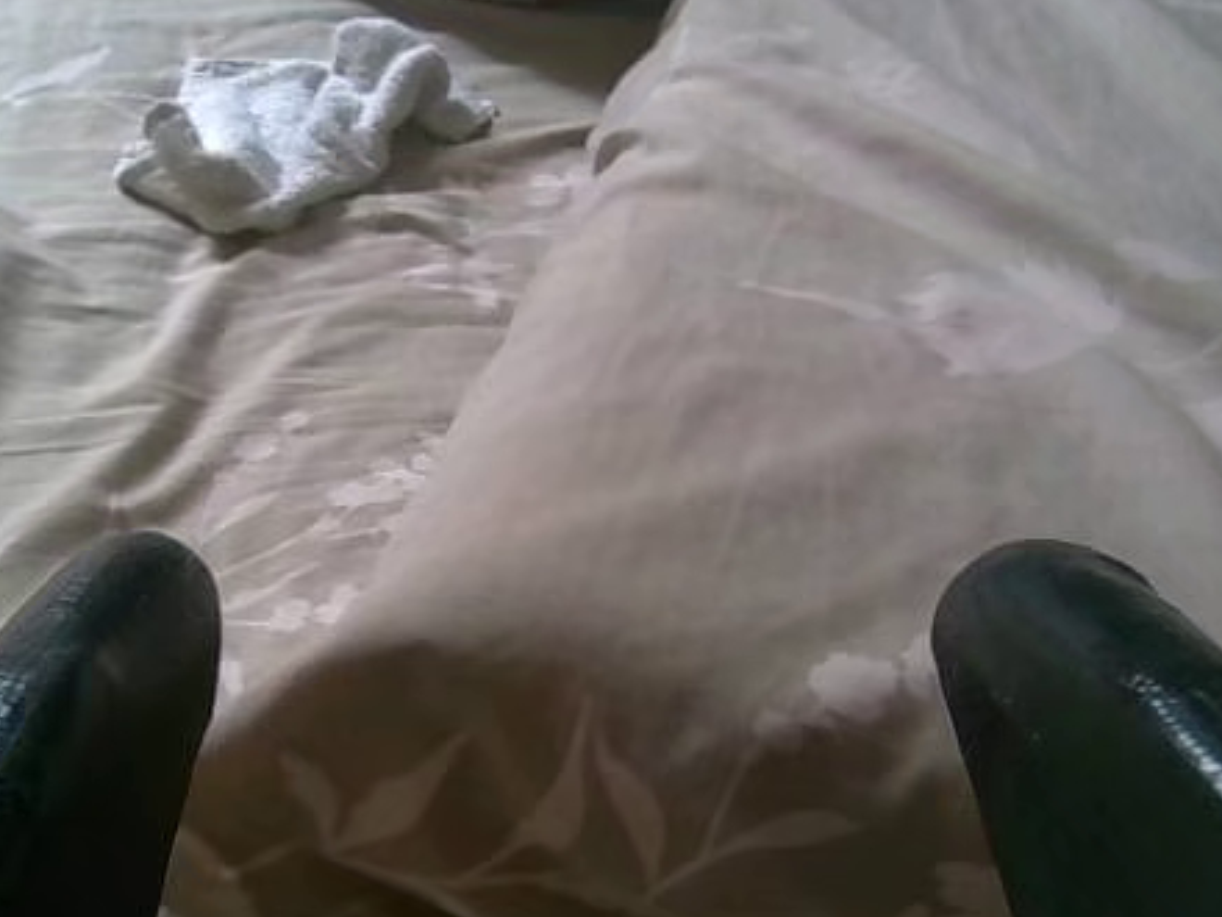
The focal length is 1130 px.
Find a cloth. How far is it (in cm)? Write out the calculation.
Pixel: (259, 140)
Edges: (134, 196), (435, 48)
Apparent size = √((435 - 134)² + (196 - 48)²) = 335 px
True size ≈ 17.8 cm
Distance from the camera = focal length × true size / apparent size = 1130 × 17.8 / 335 = 60.0 cm
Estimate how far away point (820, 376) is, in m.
0.298
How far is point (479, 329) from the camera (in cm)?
50.7
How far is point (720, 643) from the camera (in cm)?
24.1
